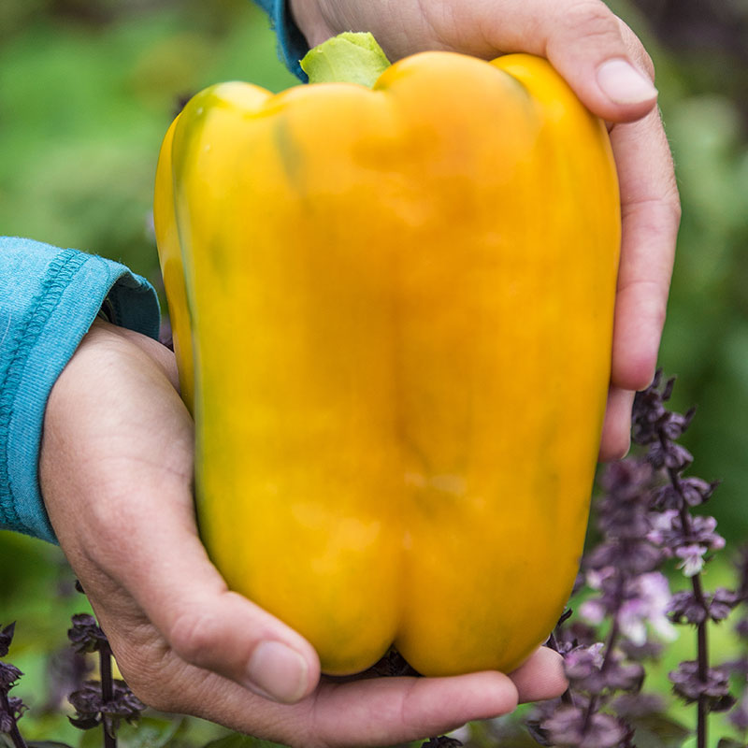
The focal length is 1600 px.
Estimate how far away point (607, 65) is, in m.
0.429
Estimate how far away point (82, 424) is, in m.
0.444
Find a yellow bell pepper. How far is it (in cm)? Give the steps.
Location: (394, 352)
Edge pixels: (384, 71), (417, 669)
Size in the image = √((417 − 384)² + (669 − 71)²) = 599 px
True size ≈ 15.5 cm
Distance = focal length × true size ÷ size in the image = 1600 × 15.5 ÷ 599 = 41.4 cm
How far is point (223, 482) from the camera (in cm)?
42.0
